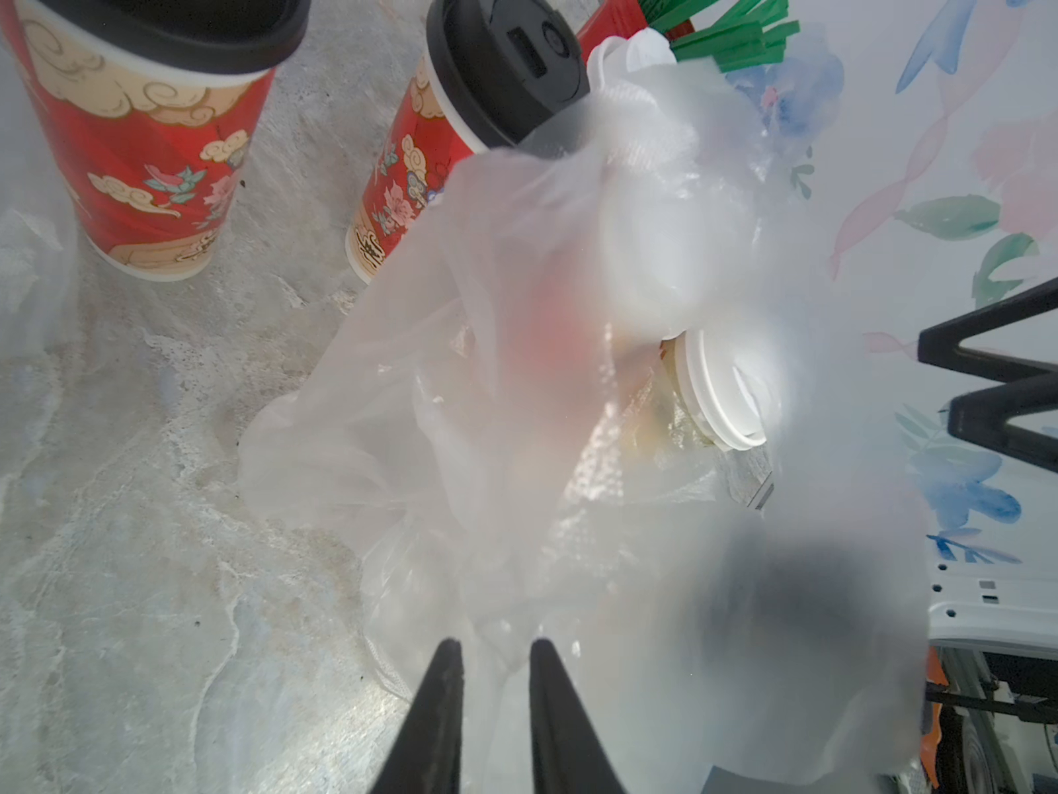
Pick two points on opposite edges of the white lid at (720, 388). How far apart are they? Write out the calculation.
Real size ≈ 3.4 cm
Endpoints: (686, 404), (741, 380)
Apparent size = sqrt((741 - 686)^2 + (404 - 380)^2) = 60 px
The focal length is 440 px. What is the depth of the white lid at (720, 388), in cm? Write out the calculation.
Depth = focal length * real size / apparent size = 440 * 3.4 / 60 = 24.9 cm
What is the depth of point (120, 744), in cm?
20.1
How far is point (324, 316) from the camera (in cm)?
30.0
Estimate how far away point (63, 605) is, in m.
0.20
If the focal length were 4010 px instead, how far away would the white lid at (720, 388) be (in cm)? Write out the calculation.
Depth = focal length * real size / apparent size = 4010 * 3.4 / 60 = 227.2 cm
